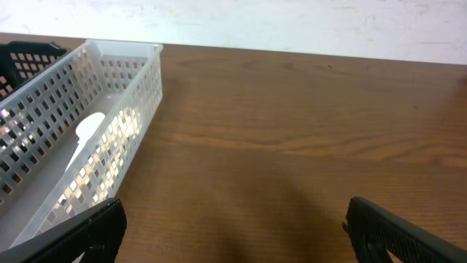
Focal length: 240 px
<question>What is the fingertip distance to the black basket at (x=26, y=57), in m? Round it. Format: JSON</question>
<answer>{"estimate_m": 0.43}</answer>
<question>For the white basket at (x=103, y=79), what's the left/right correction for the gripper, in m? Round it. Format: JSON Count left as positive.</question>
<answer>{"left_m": 0.22}</answer>
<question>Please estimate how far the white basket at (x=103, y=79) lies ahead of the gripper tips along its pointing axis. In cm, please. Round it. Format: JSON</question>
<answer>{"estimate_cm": 32}</answer>
